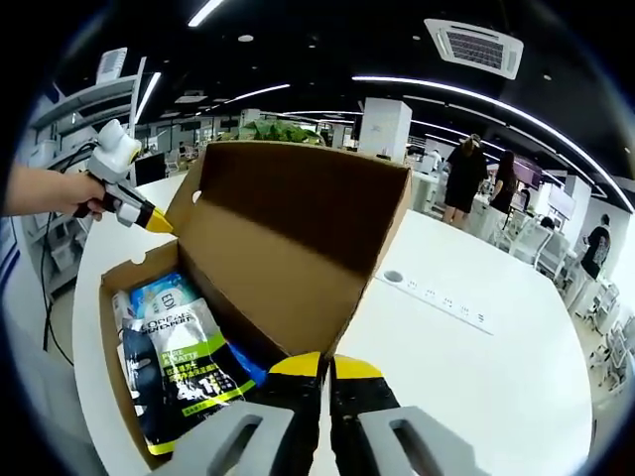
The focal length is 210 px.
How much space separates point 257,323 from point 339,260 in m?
0.092

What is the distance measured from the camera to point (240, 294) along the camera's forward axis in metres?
0.191

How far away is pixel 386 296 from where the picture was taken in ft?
1.207

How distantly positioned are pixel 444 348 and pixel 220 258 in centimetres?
34.1

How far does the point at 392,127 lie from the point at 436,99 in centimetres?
145.1

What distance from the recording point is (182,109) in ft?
13.103

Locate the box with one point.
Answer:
(114, 337)

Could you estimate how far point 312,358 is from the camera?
9.9 centimetres

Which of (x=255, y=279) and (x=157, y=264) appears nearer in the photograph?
(x=255, y=279)

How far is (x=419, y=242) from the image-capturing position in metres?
0.596

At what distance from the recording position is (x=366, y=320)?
0.312 meters

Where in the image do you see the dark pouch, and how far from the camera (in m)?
(184,382), 0.126 m

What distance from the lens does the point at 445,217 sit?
240.2 centimetres

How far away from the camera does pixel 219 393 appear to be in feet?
0.429

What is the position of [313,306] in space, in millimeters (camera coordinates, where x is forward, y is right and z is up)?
(161, -10, -41)

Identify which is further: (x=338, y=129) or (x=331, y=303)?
(x=338, y=129)

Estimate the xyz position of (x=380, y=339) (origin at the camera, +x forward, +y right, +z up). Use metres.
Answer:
(0.281, 0.080, -0.123)

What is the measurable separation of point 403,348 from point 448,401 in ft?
0.355

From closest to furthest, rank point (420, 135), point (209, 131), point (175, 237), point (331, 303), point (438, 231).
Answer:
1. point (331, 303)
2. point (175, 237)
3. point (438, 231)
4. point (209, 131)
5. point (420, 135)

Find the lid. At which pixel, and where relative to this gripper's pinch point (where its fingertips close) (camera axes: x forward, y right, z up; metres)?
(288,238), offset (0.054, -0.044, 0.070)
